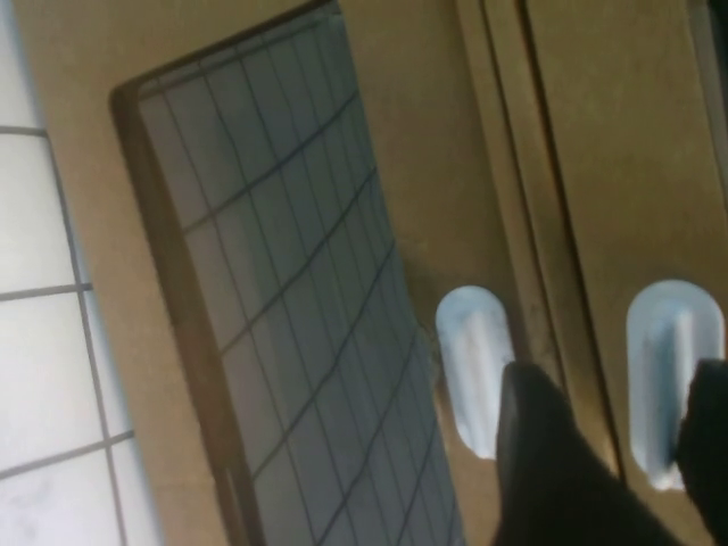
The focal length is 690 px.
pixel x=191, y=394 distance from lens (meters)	0.203
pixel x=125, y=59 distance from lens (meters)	0.190
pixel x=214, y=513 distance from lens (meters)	0.206
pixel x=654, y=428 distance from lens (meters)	0.128
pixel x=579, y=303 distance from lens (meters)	0.140
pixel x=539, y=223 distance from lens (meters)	0.140
